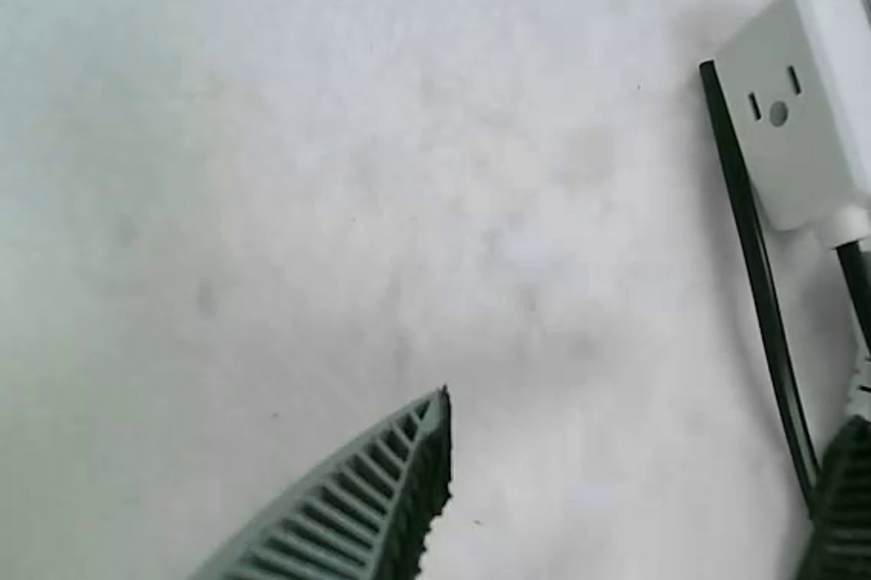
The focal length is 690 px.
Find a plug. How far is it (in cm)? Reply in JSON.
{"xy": [802, 75], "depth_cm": 13.8}
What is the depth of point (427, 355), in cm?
15.8
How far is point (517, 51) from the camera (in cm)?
16.3
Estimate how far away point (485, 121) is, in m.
0.162
